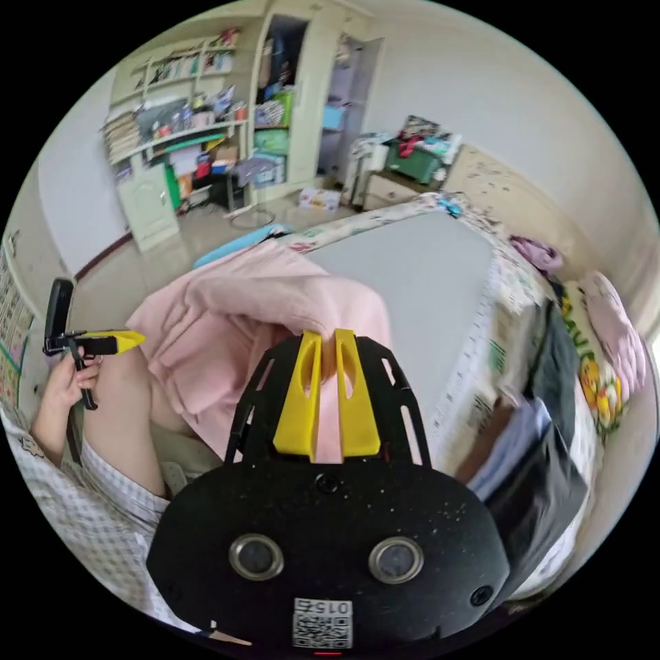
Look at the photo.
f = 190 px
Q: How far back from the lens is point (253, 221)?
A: 164 centimeters
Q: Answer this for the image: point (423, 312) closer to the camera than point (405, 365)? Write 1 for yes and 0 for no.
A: 0
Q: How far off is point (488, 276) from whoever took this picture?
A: 69 centimeters
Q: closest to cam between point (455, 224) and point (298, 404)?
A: Point (298, 404)
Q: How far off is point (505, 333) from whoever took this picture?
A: 51 centimeters
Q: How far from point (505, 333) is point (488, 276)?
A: 34 centimeters
